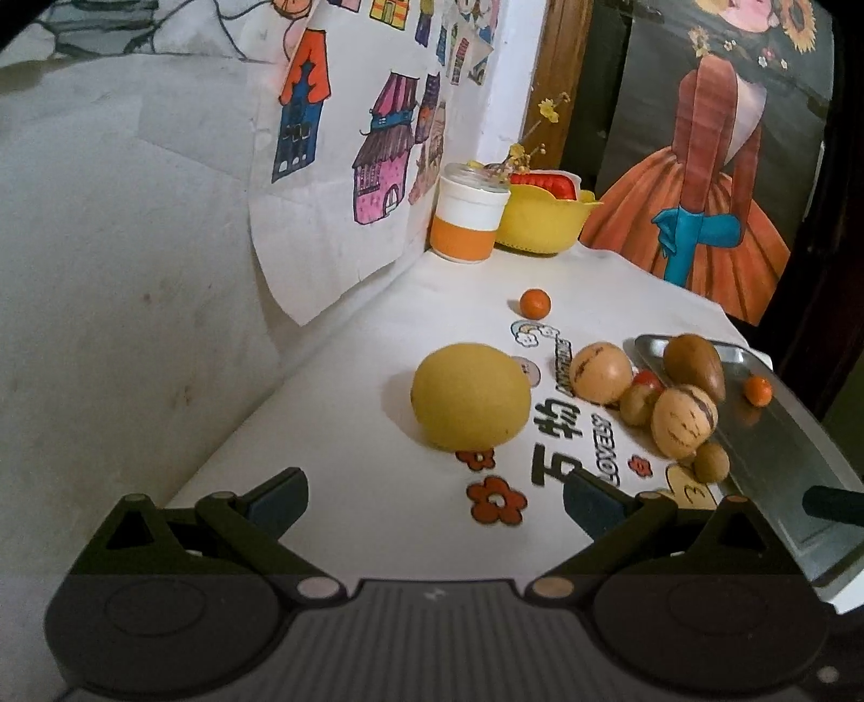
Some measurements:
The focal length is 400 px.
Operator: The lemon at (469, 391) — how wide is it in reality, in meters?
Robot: ~0.061 m
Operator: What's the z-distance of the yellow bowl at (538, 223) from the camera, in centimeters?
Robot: ~48.6 cm
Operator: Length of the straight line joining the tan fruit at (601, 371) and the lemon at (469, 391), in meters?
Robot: ~0.123 m
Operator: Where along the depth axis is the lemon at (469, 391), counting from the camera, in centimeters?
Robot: ~18.7 cm
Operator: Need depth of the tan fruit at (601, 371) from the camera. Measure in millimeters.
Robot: ~260 mm
